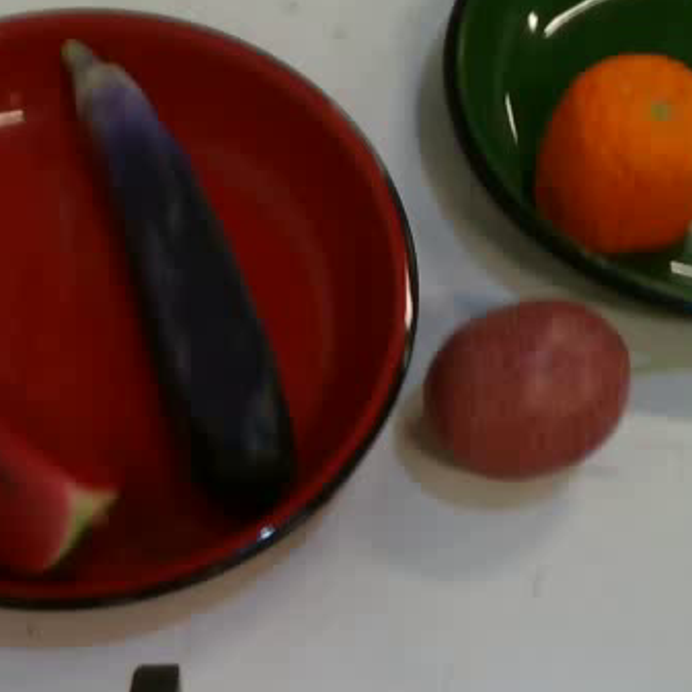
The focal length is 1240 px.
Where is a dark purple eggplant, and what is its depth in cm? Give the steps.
Location: (216, 368)
Opposite edges: (138, 285), (233, 254)
Size in the image = √((233 - 138)² + (285 - 254)²) = 100 px
Physical size ≈ 3.6 cm
Depth = focal length × physical size / size in the image = 1240 × 3.6 / 100 = 44.6 cm
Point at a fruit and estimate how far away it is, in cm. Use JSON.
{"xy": [631, 148], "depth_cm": 43.9}
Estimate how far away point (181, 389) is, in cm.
42.1
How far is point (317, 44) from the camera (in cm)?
52.8
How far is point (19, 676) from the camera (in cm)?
41.4
